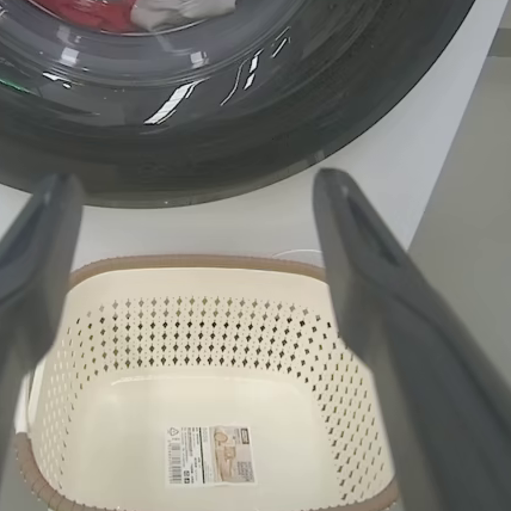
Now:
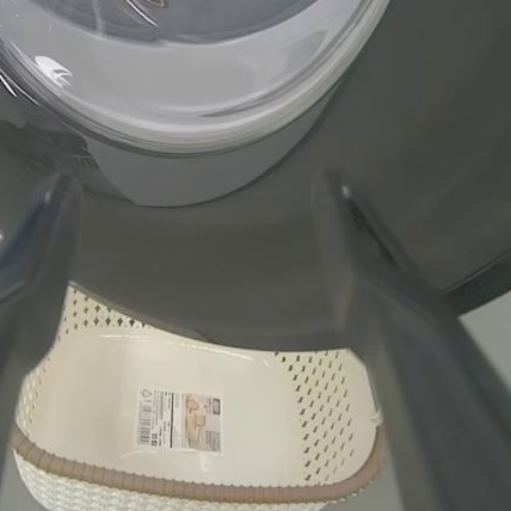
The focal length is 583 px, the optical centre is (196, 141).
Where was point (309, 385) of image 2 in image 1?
[334, 403]
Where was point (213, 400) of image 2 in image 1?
[241, 430]
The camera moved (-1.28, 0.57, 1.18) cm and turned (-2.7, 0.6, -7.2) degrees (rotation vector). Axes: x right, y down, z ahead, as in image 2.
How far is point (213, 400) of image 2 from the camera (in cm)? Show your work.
Match in image 1: (241, 430)
Lens distortion: small
Corrected for the turn = (241, 430) rotated by (2.7, -0.6, 7.2) degrees = (200, 399)
Shift in x = 200 - 213 = -13 px
Pixels from centre = 200 - 196 = 4 px
Depth = (focal length × move right - pixels from centre × move ahead) / shift = (583 × (-1.28) - 4 × 1.18) / (-13) = (-746.24 - 4.72) / (-13) = -750.96 / (-13) = 57.8 cm
